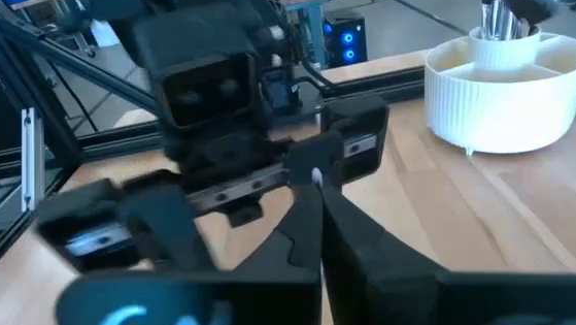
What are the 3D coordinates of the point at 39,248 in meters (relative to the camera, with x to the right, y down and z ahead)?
(-0.305, 0.105, 0.409)

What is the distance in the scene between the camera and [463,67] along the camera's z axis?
1.238ft

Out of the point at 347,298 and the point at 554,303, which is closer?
the point at 554,303

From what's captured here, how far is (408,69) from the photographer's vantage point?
0.565 metres

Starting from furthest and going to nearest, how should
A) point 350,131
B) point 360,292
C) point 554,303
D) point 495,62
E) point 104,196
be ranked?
point 495,62, point 350,131, point 104,196, point 360,292, point 554,303

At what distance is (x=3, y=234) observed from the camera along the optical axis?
43.4 cm

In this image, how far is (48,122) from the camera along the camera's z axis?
51.4 centimetres

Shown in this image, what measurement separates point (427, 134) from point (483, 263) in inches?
8.36

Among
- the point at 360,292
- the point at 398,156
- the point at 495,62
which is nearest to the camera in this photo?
the point at 360,292

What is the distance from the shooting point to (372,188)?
38.3 cm

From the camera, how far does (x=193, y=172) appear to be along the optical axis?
0.537 feet

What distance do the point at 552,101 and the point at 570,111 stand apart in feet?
0.119

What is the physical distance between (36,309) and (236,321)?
0.399 metres

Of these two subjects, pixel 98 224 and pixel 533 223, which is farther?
pixel 533 223

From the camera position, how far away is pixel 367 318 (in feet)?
0.206

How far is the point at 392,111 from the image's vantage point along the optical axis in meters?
0.522

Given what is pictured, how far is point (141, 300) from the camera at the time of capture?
0.036 metres

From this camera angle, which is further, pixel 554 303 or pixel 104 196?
pixel 104 196

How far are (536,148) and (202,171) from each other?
0.366 m

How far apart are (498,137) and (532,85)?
0.061 m

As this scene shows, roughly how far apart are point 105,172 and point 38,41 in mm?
208

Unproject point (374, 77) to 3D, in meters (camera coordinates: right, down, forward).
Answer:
(0.144, -0.142, 0.566)

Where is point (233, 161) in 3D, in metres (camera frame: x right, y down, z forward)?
(-0.027, -0.001, 0.169)
